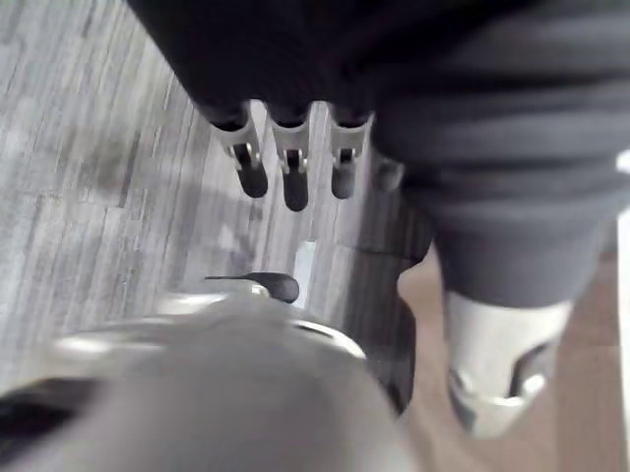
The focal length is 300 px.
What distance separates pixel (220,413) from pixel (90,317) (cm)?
Best guess: 56.9 centimeters.
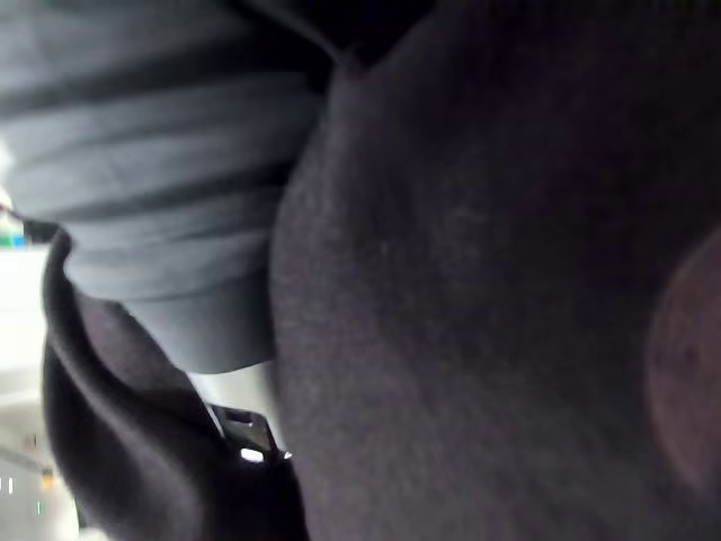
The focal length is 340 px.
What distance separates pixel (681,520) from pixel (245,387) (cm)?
Best guess: 6.9 centimeters.
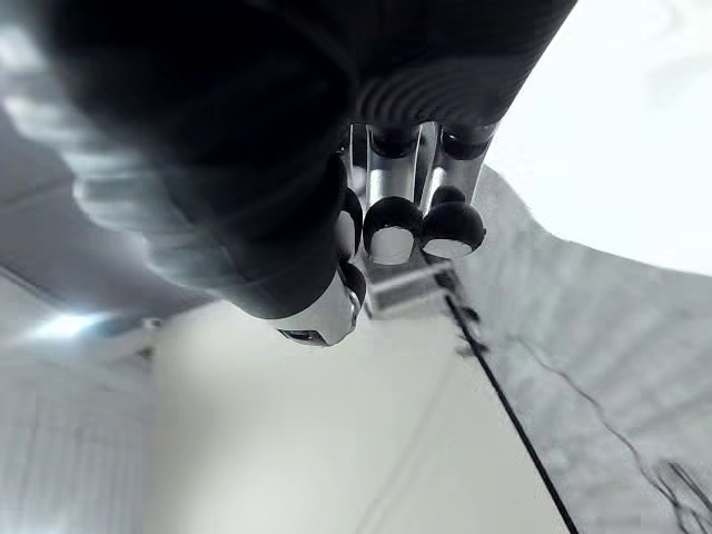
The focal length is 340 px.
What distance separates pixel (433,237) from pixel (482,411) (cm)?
Best guess: 213.6 centimeters.
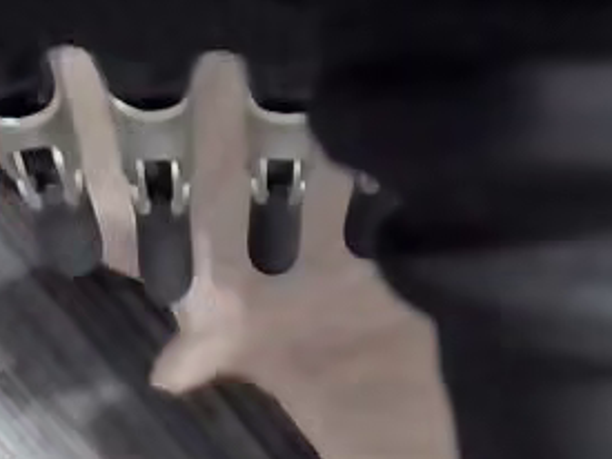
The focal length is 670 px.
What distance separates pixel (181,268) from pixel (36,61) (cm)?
Best guess: 8.5 centimeters.
